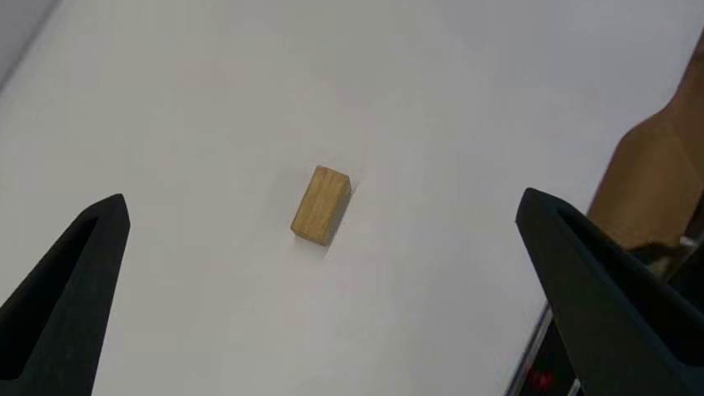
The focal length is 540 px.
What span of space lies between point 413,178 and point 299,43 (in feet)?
0.570

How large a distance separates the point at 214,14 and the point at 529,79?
30.6 cm

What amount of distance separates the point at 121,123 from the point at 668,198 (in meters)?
0.487

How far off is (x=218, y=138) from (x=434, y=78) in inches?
8.10

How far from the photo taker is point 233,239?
1.539 ft

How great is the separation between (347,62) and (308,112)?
2.41 inches

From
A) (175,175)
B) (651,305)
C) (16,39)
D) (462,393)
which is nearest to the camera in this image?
(651,305)

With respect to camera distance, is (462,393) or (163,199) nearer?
(462,393)

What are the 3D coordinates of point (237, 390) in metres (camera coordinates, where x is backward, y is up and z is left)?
(-0.432, -0.162, 0.097)

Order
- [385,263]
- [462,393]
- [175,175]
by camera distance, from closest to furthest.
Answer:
1. [462,393]
2. [385,263]
3. [175,175]

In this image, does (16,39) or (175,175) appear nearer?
(175,175)

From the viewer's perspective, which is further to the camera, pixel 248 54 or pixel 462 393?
pixel 248 54

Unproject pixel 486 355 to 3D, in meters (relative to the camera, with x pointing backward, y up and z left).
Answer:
(-0.433, -0.127, -0.106)

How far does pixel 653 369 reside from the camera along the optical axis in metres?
0.082

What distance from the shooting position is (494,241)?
459 millimetres

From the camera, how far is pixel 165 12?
0.539 metres

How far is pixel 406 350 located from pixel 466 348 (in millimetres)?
48

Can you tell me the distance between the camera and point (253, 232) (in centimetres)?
47.0

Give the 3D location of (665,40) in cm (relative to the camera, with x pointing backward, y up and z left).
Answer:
(-50.3, 13.6, -26.9)

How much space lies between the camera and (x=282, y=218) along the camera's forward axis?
472 millimetres

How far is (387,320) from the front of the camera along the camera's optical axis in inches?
17.47

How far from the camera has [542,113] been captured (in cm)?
48.9

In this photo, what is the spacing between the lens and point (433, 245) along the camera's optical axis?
1.510ft
